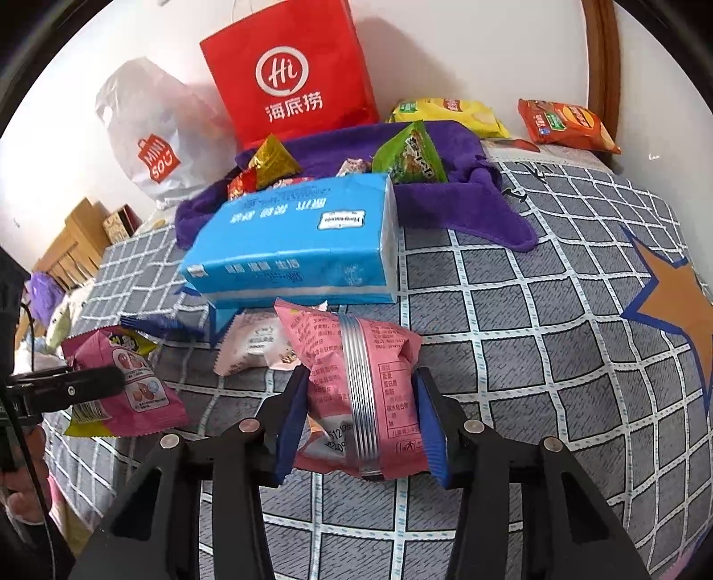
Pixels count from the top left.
> Depth reading at the purple cloth near (446, 201), in m?
0.199 m
> what depth is the blue tissue pack near (294, 250) at
In m, please.
0.152 m
> From where this photo was taken, how far away is the pink snack packet near (366, 384), in m?
0.100 m
> If I drew a straight line from the spot at (461, 143) to the blue tissue pack near (294, 250), how long would it be, in m?
0.256 m
